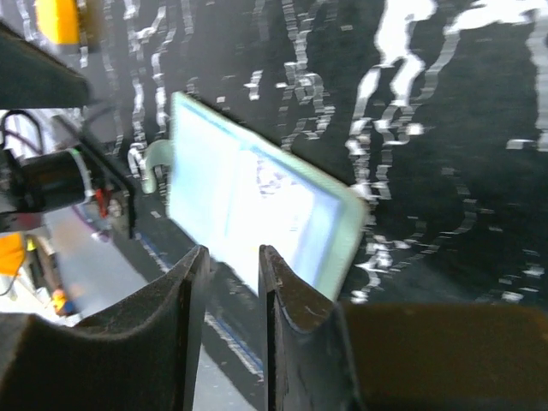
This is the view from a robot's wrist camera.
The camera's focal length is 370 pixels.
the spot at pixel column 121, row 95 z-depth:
31.4 centimeters
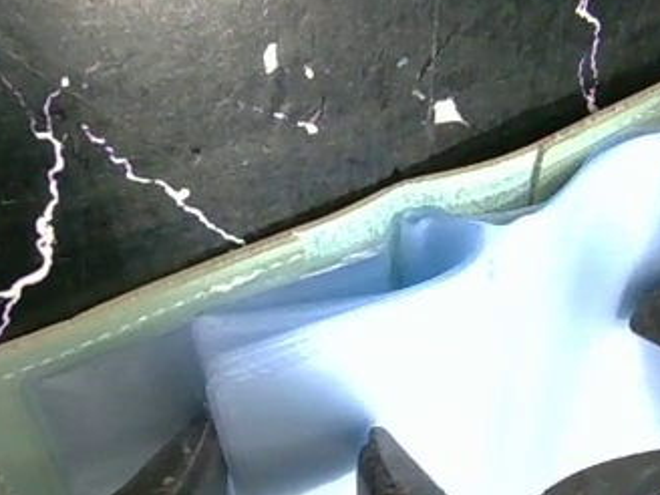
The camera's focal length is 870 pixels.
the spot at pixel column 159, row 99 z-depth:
11.5 centimeters
